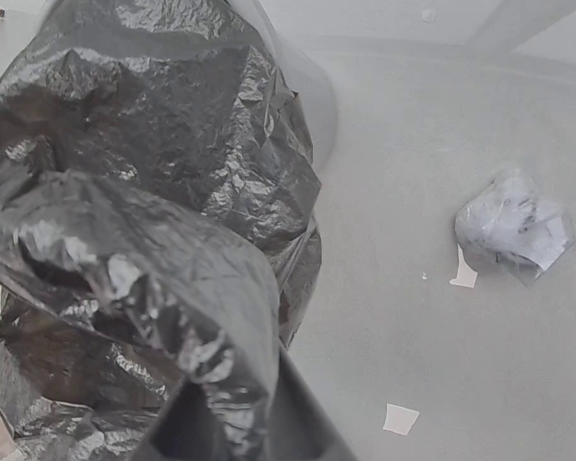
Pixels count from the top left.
From the camera, how far is pixel <431, 294>? Report lengths in centimeters. 38.2
From the camera, how far is pixel <453, 278>? Report lengths in centimeters. 36.7
From the camera, how far is pixel <526, 212>? Report lengths in centimeters. 27.1
From the camera, how far is pixel <417, 277>? Report lengths in centimeters. 38.1
From the camera, how far is pixel <322, 55>? Report lengths in centimeters. 33.3
